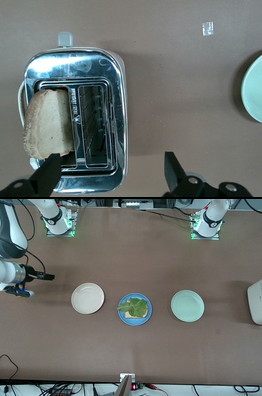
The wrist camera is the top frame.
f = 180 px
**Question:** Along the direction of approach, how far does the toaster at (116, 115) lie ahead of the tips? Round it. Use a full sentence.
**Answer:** Measured along the approach axis, the fingertips are short of the toaster at (116, 115) by 0.11 m.

